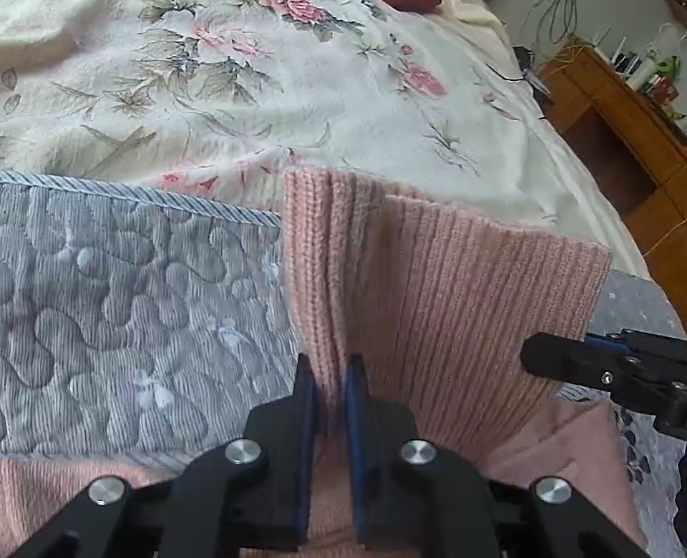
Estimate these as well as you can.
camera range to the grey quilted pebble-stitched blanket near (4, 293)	16cm
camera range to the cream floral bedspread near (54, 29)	25cm
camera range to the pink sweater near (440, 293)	16cm
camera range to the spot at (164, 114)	28cm
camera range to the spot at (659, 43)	167cm
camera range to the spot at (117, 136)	24cm
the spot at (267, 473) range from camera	8cm
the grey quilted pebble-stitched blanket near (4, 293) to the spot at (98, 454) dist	9cm
